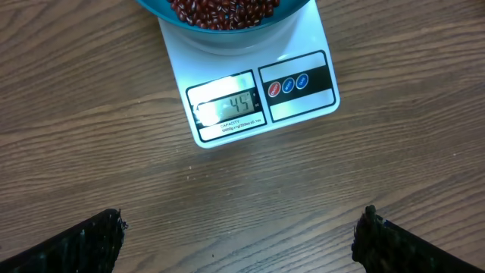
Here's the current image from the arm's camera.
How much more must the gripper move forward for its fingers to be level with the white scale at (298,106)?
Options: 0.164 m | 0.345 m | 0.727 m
0.164 m
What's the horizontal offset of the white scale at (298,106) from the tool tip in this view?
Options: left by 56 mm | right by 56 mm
right by 56 mm
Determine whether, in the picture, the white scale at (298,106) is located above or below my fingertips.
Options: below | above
above
